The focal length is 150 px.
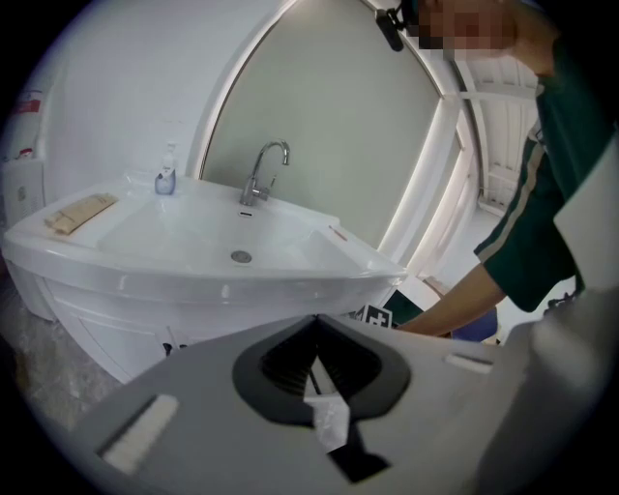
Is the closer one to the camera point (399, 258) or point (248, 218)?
point (248, 218)

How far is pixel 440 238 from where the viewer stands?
1723 millimetres

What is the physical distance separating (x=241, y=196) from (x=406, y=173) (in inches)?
54.05

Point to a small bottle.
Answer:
[166,180]

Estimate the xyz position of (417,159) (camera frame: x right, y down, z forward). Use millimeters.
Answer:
(1004, -840, 1088)

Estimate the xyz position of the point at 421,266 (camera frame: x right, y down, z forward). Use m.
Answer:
(1.638, 0.294, 1.884)

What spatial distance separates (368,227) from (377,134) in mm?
730

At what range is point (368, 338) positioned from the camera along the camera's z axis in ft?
0.22

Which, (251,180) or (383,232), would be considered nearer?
(251,180)

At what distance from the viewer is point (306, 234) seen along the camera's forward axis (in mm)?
636

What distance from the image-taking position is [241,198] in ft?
1.66

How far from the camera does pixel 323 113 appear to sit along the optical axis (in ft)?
2.05

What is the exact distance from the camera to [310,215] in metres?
0.72

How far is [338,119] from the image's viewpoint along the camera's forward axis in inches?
26.36

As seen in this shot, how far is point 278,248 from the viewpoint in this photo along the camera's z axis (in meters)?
0.58

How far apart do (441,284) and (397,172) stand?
1718mm

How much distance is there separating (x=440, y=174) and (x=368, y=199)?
3.010 ft

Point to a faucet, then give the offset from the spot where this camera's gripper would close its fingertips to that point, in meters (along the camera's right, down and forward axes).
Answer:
(250,192), offset (-0.236, -0.253, 0.386)

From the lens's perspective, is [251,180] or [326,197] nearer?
[251,180]
